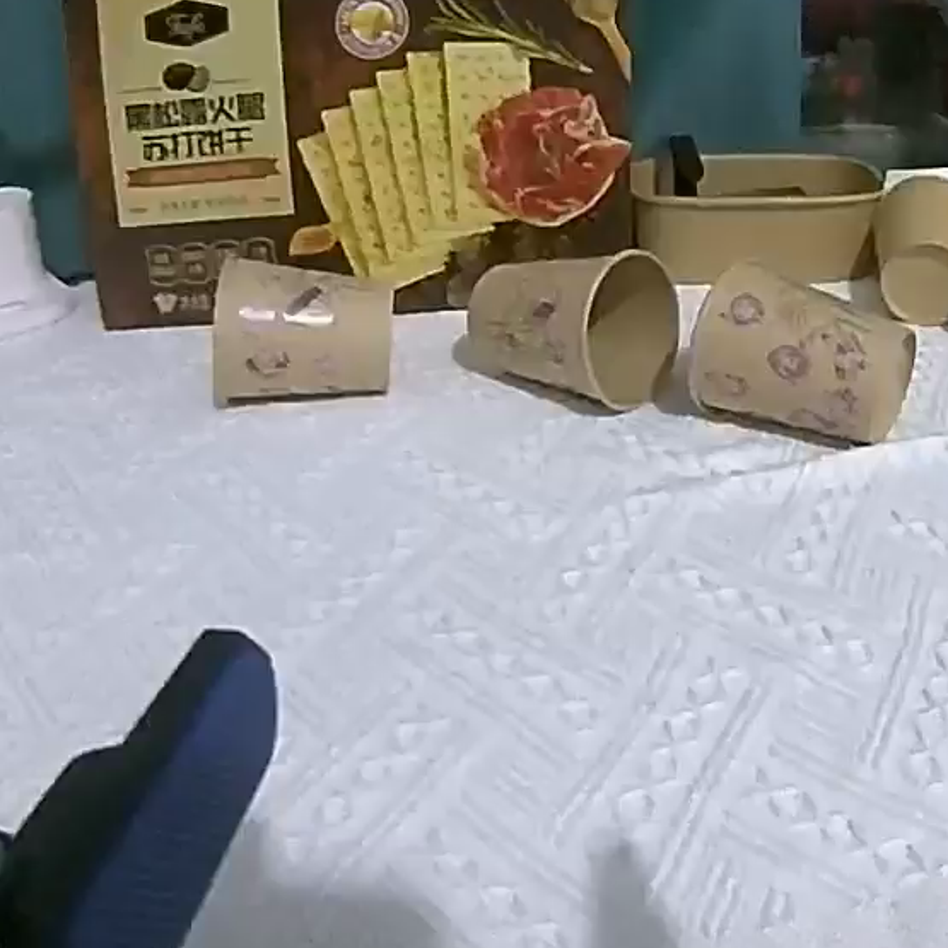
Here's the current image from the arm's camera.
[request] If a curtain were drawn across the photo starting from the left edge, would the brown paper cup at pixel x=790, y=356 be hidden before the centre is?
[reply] no
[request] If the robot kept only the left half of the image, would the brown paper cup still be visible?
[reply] no
